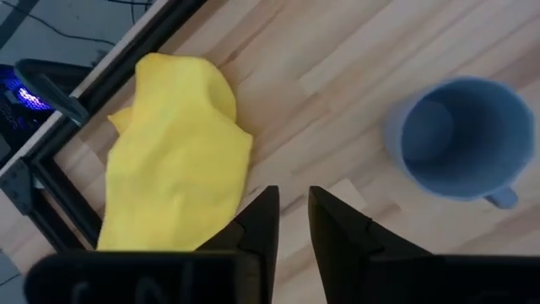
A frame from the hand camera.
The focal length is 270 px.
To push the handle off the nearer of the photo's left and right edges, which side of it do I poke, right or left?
left
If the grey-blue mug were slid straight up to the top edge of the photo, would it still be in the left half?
no
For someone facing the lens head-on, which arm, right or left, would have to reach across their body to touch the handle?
right
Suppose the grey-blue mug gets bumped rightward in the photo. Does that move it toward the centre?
no
